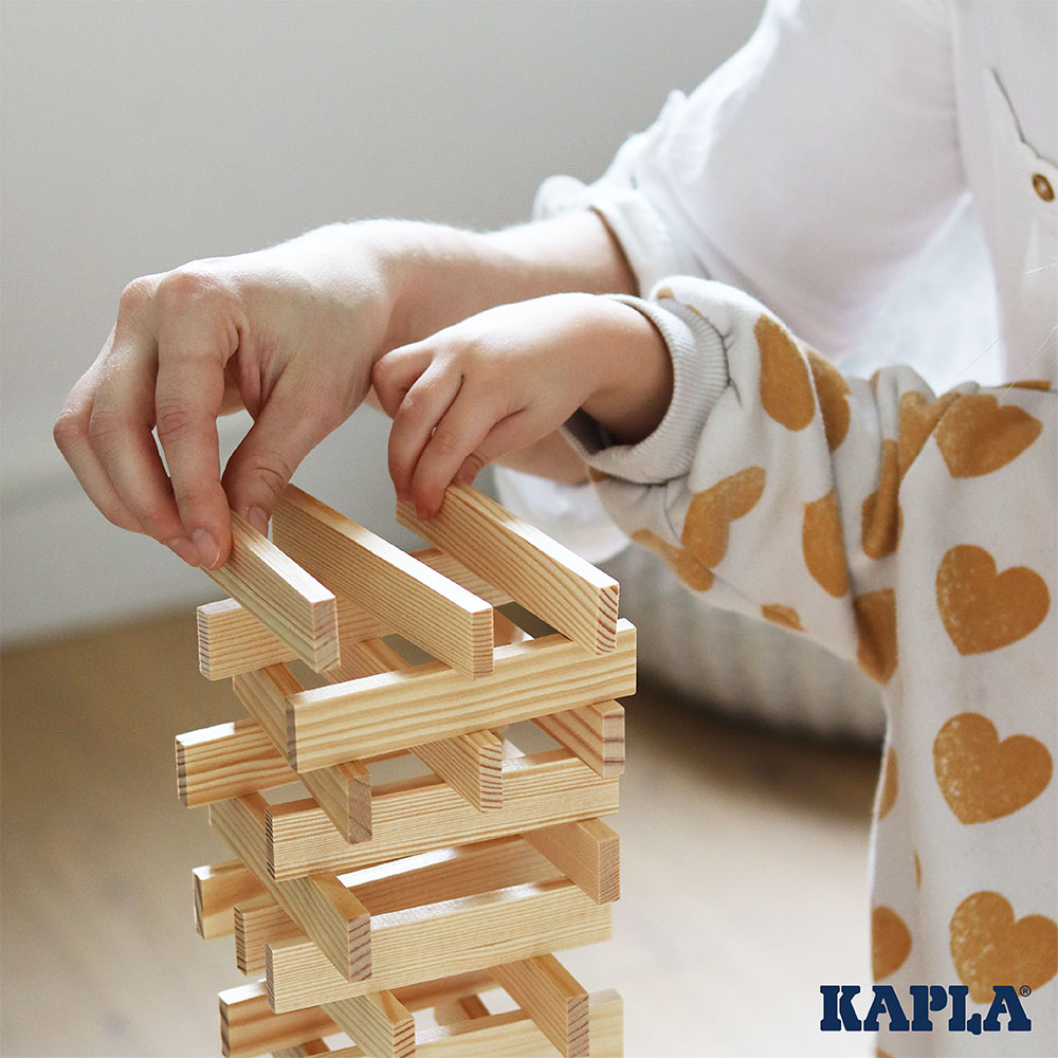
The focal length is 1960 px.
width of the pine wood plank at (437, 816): 2.1 centimeters
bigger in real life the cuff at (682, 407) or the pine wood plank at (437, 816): the pine wood plank
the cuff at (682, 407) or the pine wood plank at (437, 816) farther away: the cuff
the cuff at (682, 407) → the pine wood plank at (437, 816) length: 21.2 centimeters
